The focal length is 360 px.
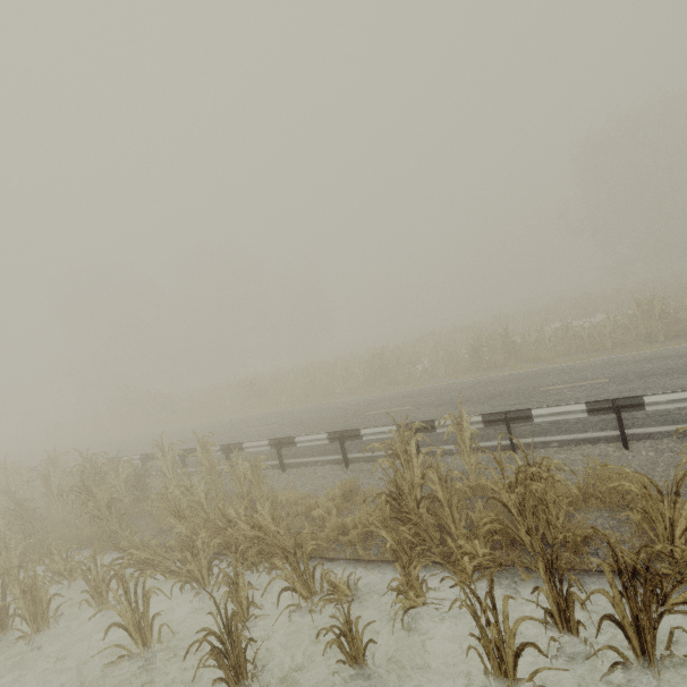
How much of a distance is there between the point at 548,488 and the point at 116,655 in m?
7.43

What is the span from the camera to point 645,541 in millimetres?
4815

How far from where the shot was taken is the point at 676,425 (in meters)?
7.20

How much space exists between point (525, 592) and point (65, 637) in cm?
815

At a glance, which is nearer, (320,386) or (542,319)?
(320,386)

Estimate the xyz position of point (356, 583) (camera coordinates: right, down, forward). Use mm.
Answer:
(188, 3650, 5544)

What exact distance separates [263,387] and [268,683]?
2079cm

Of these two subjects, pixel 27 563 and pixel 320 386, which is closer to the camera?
pixel 27 563

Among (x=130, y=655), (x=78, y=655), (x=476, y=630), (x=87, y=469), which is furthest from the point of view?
(x=87, y=469)

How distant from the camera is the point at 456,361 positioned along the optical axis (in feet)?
66.0

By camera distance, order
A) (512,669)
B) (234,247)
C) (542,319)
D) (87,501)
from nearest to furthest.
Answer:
(512,669), (87,501), (542,319), (234,247)

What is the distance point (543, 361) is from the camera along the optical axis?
16.2 meters

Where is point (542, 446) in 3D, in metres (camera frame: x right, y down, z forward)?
(4.29, 2.22, 7.93)

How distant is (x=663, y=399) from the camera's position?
6914 mm

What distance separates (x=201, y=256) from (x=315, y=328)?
59.1ft

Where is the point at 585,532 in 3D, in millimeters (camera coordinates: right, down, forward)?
(3178, 2487, 4838)

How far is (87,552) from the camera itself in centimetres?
903

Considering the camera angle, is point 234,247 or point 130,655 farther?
point 234,247

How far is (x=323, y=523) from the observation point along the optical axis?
716 cm

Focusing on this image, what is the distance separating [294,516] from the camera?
25.0 feet

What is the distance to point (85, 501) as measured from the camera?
8327 millimetres
